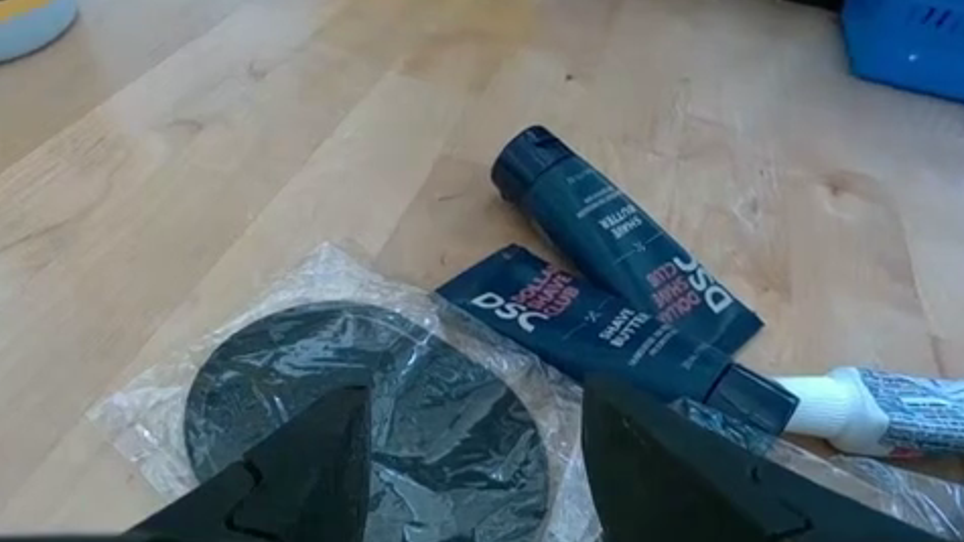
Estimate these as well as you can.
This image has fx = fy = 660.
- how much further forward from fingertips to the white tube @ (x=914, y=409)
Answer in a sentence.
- It's 6.0 centimetres.
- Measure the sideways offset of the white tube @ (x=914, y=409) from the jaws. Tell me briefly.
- For the white tube @ (x=914, y=409): 12.8 centimetres to the right.
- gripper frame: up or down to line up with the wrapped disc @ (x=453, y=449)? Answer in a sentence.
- For pointing at the wrapped disc @ (x=453, y=449), the required vertical shift in the gripper frame is down.
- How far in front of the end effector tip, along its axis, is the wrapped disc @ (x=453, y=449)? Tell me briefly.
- 4.0 centimetres along the approach axis.
